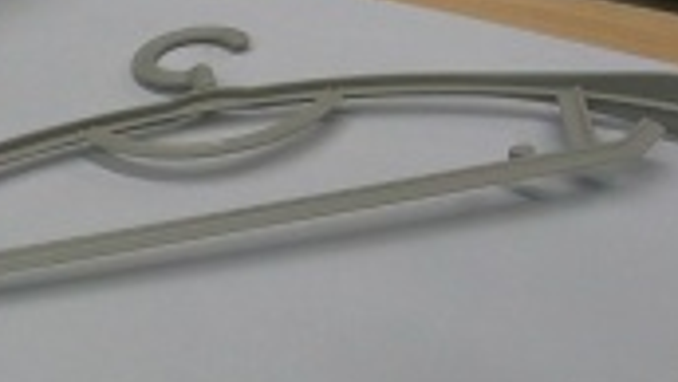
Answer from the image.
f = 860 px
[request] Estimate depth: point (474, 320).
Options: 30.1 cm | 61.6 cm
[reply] 30.1 cm
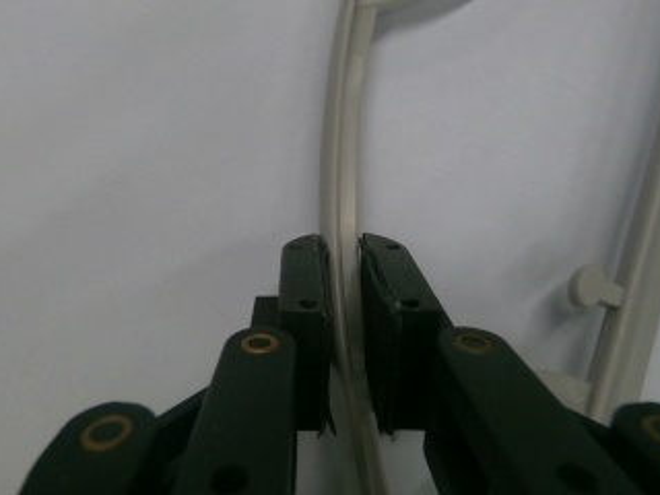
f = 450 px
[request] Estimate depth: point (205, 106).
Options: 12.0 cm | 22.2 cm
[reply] 12.0 cm
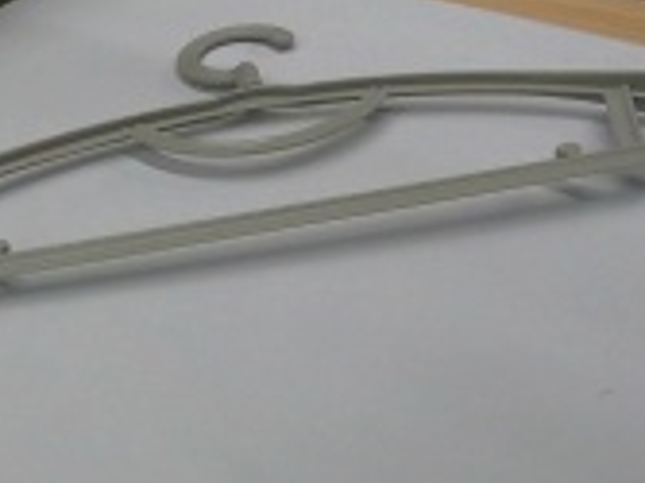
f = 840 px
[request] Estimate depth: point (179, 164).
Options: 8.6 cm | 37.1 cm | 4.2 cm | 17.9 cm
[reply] 37.1 cm
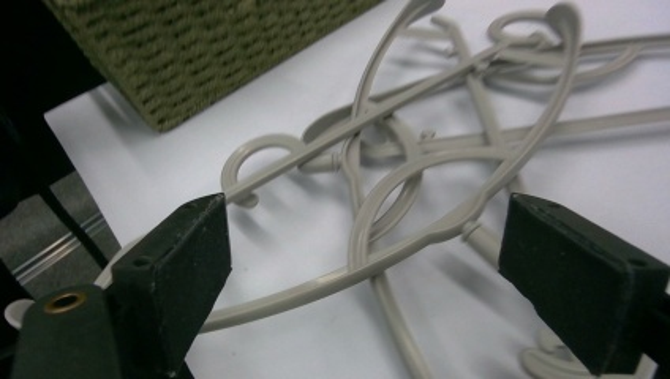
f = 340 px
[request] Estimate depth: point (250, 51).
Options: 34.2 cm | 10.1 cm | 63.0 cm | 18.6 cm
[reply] 34.2 cm
